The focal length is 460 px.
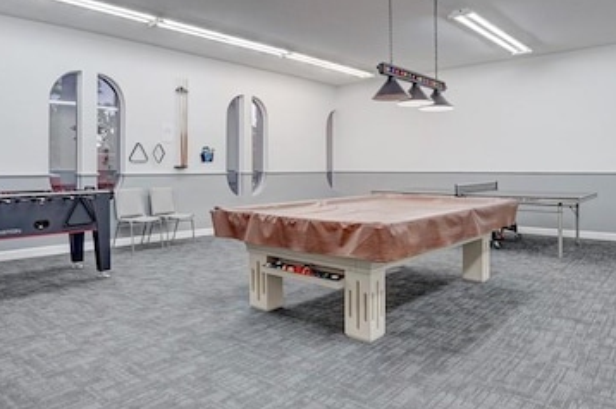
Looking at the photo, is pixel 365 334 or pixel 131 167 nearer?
pixel 365 334

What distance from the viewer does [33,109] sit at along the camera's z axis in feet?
18.1

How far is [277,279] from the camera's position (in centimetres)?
395

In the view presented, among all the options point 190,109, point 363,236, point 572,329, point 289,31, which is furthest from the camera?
point 190,109

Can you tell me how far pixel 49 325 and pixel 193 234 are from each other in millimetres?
4339

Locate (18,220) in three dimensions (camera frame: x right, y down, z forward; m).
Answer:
(-2.77, 0.16, 4.10)

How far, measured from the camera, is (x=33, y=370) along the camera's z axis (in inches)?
104

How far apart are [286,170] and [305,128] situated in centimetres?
112

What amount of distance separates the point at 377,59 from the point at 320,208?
4.79 m

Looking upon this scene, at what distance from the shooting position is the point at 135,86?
662 centimetres

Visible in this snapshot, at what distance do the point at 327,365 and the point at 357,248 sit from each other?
2.38ft

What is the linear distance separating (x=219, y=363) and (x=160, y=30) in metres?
4.83

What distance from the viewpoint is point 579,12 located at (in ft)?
19.7

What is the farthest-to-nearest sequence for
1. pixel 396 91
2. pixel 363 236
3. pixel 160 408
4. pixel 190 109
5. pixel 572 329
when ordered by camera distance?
pixel 190 109 > pixel 396 91 > pixel 572 329 > pixel 363 236 > pixel 160 408

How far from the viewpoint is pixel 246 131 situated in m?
8.62

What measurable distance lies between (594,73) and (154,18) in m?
6.82

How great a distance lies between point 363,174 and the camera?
1041cm

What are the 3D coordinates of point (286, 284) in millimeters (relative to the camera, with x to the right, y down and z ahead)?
(-252, 781, 4757)

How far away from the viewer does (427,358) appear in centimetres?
314

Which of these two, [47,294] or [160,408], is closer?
[160,408]

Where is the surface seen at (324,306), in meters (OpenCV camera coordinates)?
(0.10, 0.85, 4.10)

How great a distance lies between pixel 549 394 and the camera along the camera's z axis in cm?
278
